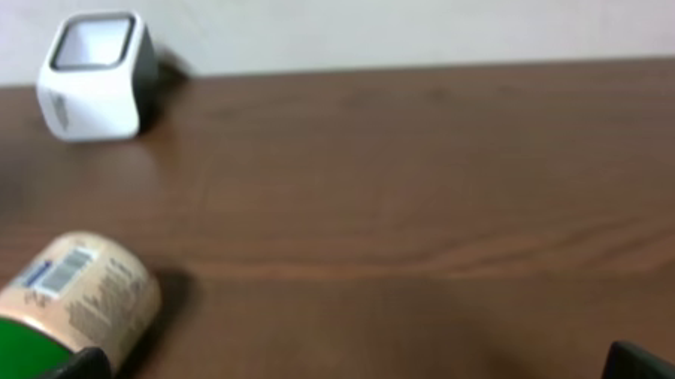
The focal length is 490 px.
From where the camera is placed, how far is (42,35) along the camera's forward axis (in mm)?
565

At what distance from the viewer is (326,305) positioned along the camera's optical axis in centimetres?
28.2

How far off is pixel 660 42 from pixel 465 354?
484 mm

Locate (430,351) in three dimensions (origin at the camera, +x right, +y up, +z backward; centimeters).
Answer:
(4.9, -8.6, -25.0)

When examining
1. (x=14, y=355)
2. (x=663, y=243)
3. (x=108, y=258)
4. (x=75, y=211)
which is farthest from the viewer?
(x=75, y=211)

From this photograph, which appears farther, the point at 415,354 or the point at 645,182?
the point at 645,182

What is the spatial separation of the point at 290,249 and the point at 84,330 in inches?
5.45

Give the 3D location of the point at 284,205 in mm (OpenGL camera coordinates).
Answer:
(-40, -12, -366)

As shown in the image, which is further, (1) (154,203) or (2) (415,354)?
(1) (154,203)

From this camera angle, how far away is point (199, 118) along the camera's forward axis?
49.5 cm

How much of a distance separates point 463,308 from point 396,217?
0.09 meters

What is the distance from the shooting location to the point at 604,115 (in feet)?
1.46

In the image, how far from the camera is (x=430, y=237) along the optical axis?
32.4 cm

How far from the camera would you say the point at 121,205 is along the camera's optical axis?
38.1 cm

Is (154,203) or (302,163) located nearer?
(154,203)

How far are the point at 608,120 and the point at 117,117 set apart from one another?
0.45 metres

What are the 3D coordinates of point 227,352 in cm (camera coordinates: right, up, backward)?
(-5.9, -8.9, -25.9)

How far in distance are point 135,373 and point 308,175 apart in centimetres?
19.9

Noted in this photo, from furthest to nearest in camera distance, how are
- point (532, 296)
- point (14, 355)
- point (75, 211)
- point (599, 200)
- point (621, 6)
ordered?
point (621, 6)
point (75, 211)
point (599, 200)
point (532, 296)
point (14, 355)

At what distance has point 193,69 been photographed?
581mm

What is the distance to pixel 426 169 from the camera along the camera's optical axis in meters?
0.39

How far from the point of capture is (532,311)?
0.874 feet

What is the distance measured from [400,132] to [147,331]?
0.27 metres
